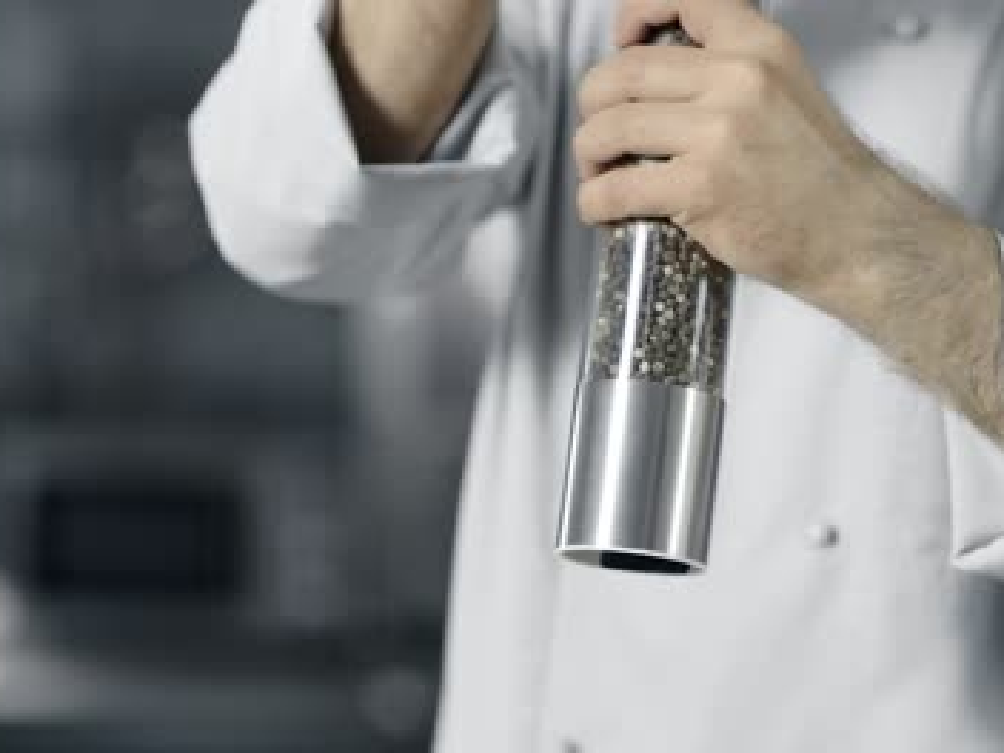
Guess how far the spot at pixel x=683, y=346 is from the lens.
Somewhere near 109.5cm.
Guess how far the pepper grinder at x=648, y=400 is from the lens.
Somewhere near 108.4cm.
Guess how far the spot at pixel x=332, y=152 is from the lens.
Somewhere near 131.0cm.
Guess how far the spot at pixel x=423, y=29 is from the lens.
Somewhere near 128.8cm.
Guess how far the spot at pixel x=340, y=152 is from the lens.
Somewhere near 130.7cm.
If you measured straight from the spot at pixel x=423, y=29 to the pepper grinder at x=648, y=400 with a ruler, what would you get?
Close to 26.9cm.
